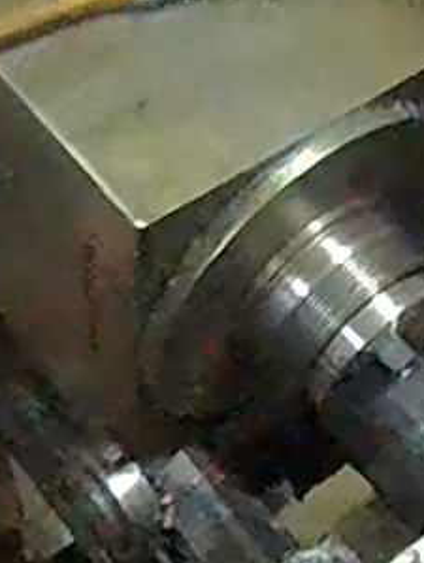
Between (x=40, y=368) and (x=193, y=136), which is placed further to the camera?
(x=40, y=368)

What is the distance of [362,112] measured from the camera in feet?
1.20

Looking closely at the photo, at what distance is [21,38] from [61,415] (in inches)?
15.24

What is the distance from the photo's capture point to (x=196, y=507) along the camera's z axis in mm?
470

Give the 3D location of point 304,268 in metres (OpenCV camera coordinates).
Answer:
(0.033, -0.005, 0.379)

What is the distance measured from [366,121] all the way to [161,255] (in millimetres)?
84

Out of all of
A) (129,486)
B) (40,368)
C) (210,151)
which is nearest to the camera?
(210,151)

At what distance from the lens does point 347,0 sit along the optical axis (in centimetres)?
39.2

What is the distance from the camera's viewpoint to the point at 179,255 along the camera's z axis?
1.175ft

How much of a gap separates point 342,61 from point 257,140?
0.05m

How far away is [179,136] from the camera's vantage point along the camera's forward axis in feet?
1.17

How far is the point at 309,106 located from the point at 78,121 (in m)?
0.08

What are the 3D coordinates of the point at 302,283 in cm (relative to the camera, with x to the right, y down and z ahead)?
(3.2, 0.0, 38.1)

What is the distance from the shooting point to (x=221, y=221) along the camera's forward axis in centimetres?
35.4

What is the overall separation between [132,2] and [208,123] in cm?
6.3

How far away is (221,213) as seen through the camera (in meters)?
0.35

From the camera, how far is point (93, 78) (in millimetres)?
371

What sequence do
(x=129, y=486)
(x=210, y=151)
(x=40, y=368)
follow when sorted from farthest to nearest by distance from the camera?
(x=40, y=368)
(x=129, y=486)
(x=210, y=151)

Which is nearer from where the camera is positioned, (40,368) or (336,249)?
(336,249)

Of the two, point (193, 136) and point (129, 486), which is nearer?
point (193, 136)

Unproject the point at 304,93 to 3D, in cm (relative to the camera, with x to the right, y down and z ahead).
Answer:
(3.2, -6.5, 36.6)

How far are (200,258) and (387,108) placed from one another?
8.4 cm

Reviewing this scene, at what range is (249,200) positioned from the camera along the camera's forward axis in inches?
13.80
